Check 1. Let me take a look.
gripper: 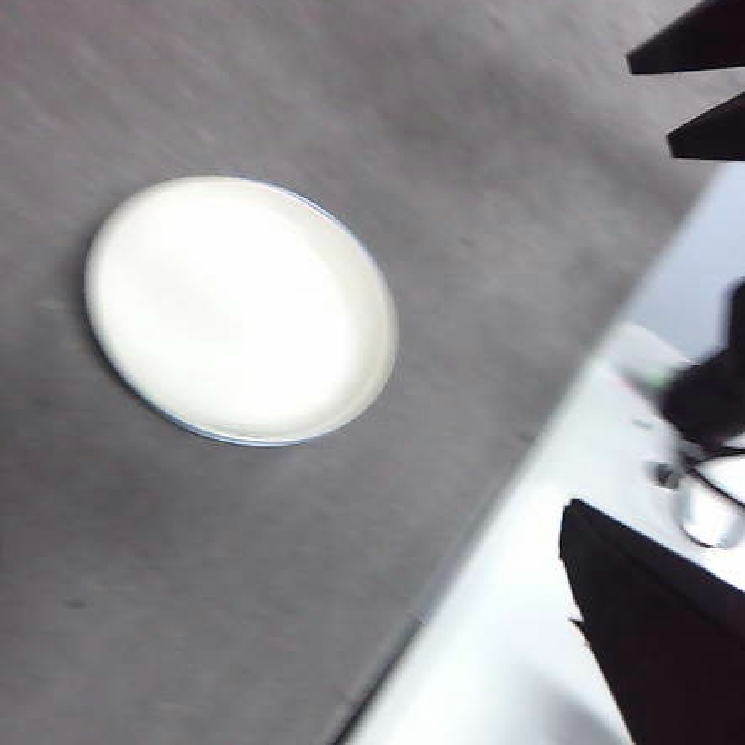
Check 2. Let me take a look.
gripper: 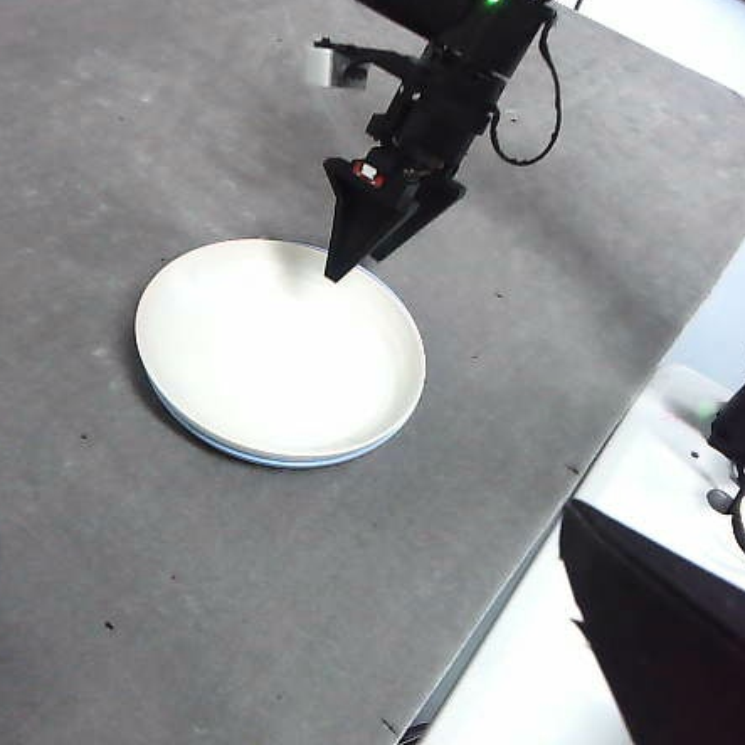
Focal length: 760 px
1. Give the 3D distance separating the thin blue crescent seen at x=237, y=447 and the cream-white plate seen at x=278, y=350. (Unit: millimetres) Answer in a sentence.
The 3D distance between the thin blue crescent seen at x=237, y=447 and the cream-white plate seen at x=278, y=350 comes to 89 mm.
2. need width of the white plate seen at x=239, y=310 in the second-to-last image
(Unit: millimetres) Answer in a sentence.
Width-wise, the white plate seen at x=239, y=310 in the second-to-last image comes in at 208 mm.
